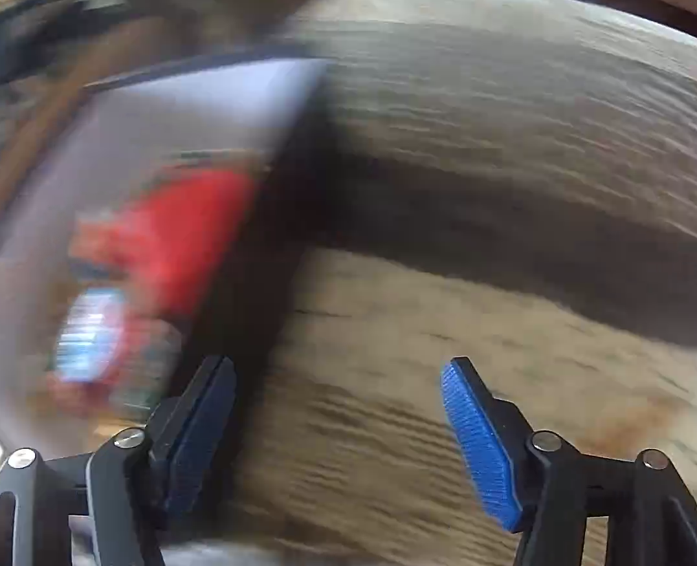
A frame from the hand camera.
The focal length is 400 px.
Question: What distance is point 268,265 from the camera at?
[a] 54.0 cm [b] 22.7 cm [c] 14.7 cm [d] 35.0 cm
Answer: b

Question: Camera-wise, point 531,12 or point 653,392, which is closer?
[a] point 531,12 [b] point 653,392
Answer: b

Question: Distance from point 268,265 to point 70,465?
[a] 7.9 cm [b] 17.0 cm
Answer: b

